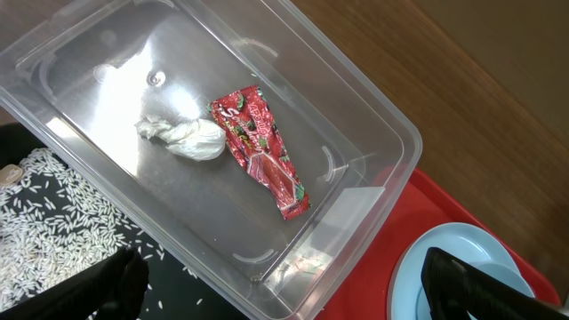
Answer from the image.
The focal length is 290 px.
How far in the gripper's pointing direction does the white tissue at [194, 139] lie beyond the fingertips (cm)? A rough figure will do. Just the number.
16
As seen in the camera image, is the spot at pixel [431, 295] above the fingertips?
No.
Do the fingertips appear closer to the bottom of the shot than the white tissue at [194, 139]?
Yes.
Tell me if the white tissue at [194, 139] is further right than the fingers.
No.
